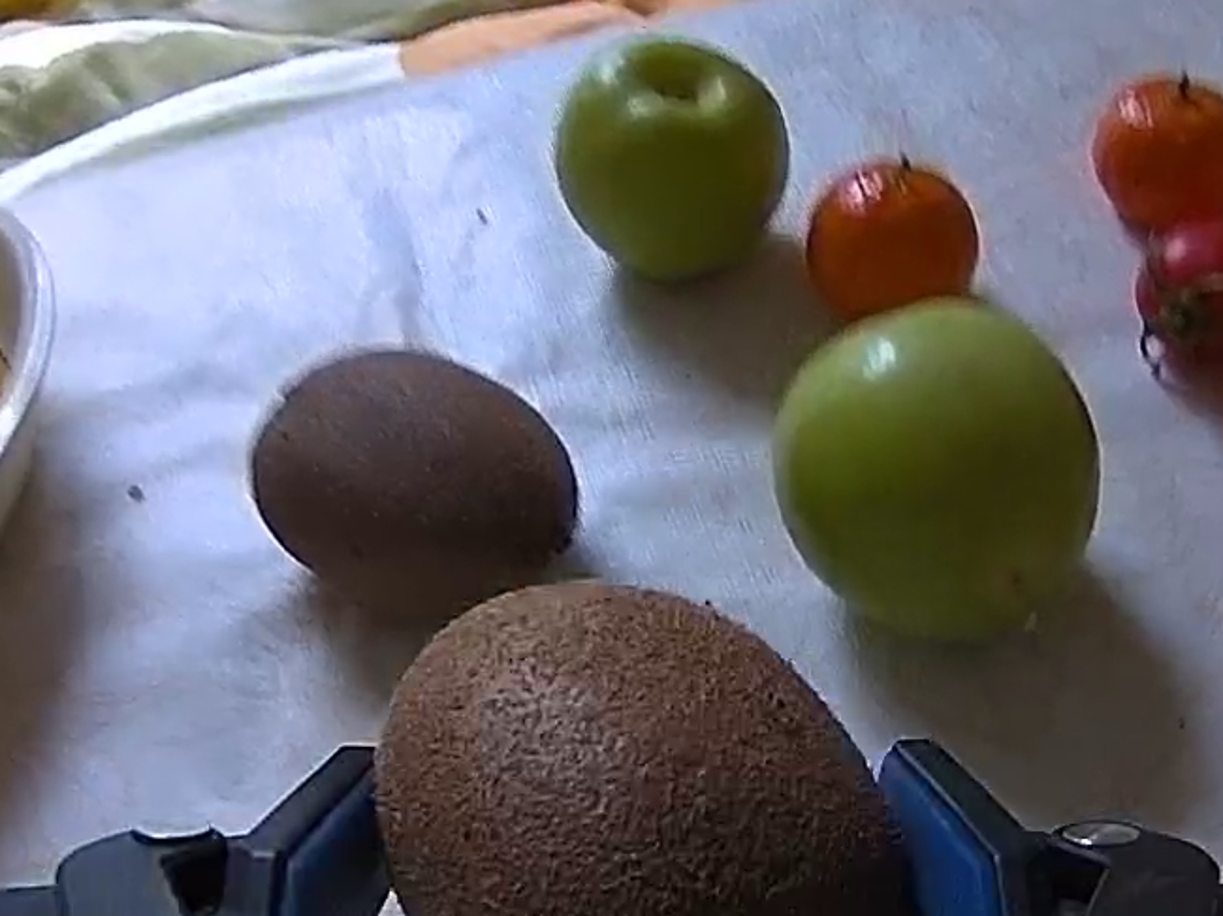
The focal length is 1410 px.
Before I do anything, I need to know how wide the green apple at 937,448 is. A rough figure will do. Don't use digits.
six centimetres
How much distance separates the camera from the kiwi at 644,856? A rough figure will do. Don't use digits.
twelve centimetres
